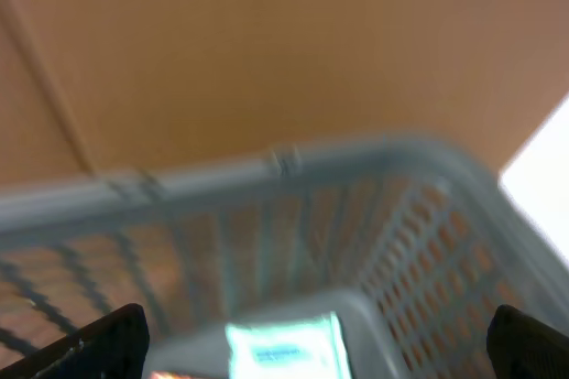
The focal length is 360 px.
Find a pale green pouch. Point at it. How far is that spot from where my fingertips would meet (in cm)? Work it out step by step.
Where the fingertips would meet: at (311, 324), depth ≈ 9.5 cm
Pale green pouch: at (288, 354), depth ≈ 38.6 cm
Forward = object depth - fingertip depth = 38.6 - 9.5 = 29.1 cm
Right of the fingertips ≈ -2.7 cm
Down from the fingertips ≈ 13.5 cm
Distance = √(forward² + right² + down²) = √(29.1² + (-2.7)² + 13.5²) = 32.2 cm
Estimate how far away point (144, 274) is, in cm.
27.9
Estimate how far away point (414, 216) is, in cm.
33.5
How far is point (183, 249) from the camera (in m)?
0.27
